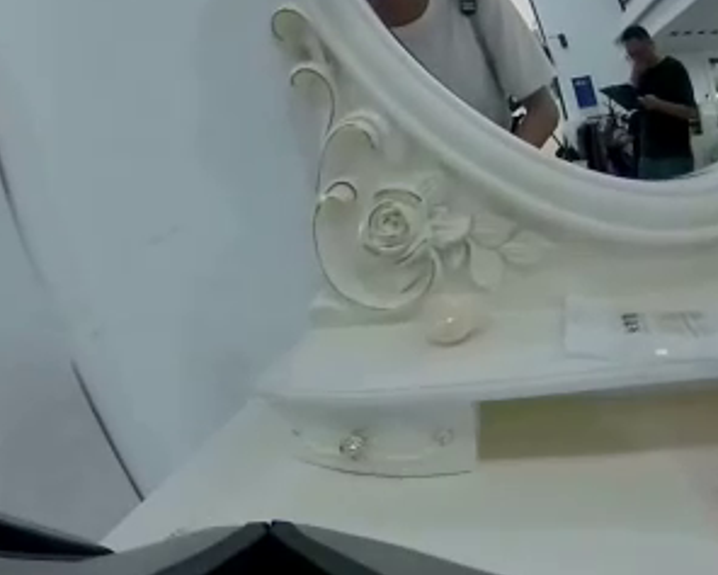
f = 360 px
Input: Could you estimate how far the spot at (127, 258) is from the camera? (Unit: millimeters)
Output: 531 millimeters
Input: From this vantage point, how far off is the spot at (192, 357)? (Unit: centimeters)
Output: 54.0 centimeters
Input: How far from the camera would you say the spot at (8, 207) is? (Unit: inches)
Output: 23.5 inches
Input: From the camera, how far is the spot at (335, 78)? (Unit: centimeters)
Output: 32.4 centimeters
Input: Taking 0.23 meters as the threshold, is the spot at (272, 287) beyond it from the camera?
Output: Yes
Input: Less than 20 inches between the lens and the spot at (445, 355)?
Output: Yes
